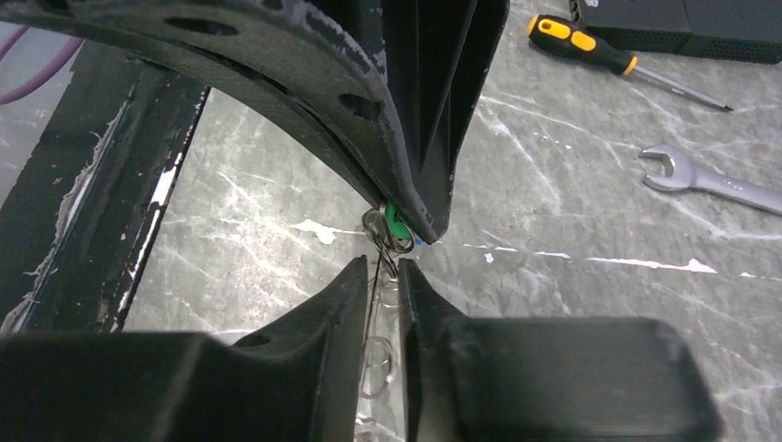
What left-right shift would put the TCP in line with the orange-and-black screwdriver at (x=582, y=41)? Reply in plain English.
It comes to 6.8 in to the right.
Operator check: the black box at (x=683, y=22) left or right of TCP? Reply in plain English.
For the black box at (x=683, y=22), it's right.
Tell me if the silver wrench at (x=710, y=180) is further right than the fingers. Write 1 for yes and 0 for no.
1
How big is the gap between the gripper tips and the green key at (x=398, y=226)? Reply in plain English.
roughly 1.1 in
